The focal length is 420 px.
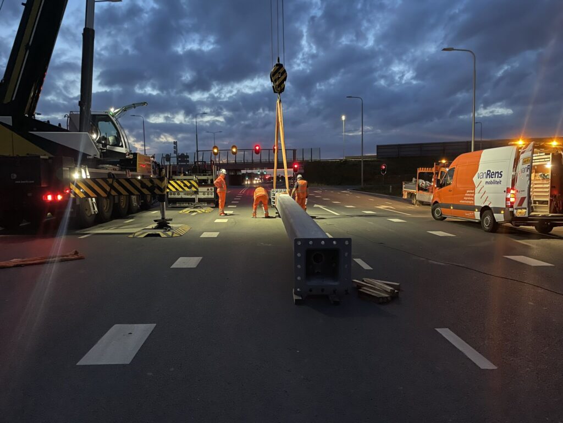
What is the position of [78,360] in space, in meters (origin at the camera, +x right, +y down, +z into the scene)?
(-1.81, 1.33, 3.75)

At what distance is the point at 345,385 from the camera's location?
3.30 m

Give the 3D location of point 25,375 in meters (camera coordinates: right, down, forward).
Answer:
(-2.10, 1.35, 3.45)

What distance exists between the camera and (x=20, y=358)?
3.77 metres

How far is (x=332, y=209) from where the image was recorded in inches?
850

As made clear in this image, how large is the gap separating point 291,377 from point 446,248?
741 centimetres

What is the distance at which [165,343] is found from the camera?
412 centimetres

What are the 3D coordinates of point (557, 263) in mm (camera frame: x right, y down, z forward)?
(5331, 1003, 8094)

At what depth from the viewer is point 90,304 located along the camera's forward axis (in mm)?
5391

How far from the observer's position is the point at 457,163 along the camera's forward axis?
1478 centimetres

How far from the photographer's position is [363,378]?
3.41 m

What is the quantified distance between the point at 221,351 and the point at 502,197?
34.9ft

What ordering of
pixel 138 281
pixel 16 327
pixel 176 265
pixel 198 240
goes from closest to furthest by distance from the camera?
pixel 16 327 < pixel 138 281 < pixel 176 265 < pixel 198 240

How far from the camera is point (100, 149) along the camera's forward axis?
1521 centimetres

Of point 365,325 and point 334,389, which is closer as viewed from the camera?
point 334,389

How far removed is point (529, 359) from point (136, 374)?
3446 millimetres

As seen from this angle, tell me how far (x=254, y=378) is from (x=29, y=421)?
1584 millimetres

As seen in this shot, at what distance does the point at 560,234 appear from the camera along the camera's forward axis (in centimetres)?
1238

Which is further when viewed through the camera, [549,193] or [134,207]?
[134,207]

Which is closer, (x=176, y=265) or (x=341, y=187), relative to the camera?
(x=176, y=265)

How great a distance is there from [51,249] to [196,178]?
42.5 feet

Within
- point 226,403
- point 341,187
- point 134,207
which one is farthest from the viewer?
point 341,187

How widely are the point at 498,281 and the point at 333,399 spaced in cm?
466
